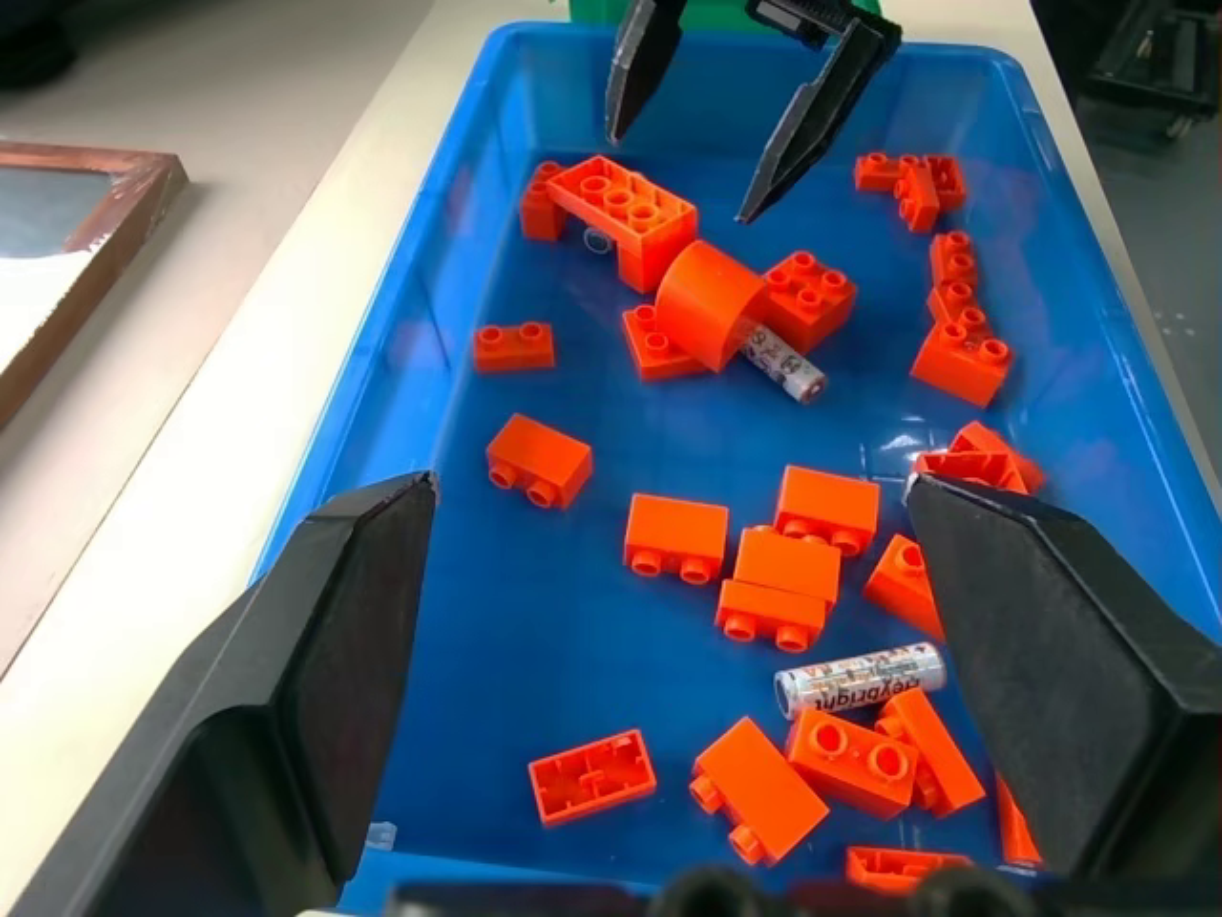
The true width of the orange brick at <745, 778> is 1.9 cm.
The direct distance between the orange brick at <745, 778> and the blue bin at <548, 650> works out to 6.4 cm.
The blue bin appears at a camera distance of 21.4 cm.
